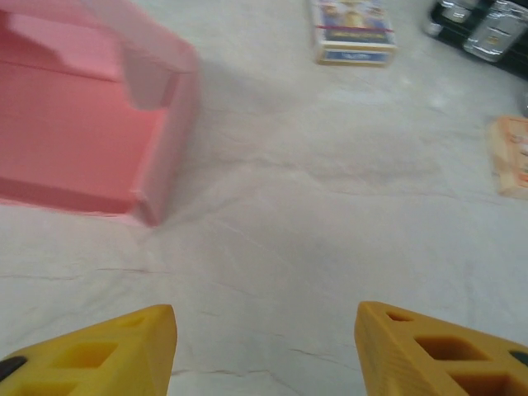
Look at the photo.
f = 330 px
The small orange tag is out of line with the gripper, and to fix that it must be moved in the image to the left.
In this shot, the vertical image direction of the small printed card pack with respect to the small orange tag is up.
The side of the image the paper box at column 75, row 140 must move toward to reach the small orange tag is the right.
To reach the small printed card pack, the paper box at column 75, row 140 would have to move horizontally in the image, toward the right.
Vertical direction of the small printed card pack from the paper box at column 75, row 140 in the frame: up
